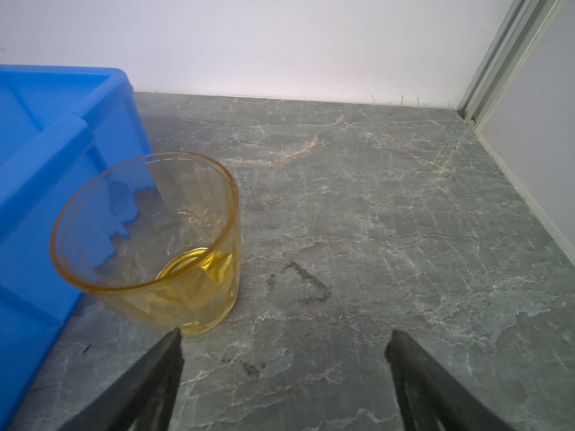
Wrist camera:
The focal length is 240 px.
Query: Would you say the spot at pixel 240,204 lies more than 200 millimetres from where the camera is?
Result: Yes
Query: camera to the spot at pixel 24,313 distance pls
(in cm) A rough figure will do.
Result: 13 centimetres
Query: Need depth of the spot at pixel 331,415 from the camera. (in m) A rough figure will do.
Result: 0.14 metres
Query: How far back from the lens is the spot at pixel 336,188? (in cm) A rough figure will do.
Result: 26 centimetres
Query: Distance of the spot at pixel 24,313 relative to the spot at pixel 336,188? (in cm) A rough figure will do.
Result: 25 centimetres
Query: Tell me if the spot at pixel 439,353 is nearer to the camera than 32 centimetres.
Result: Yes
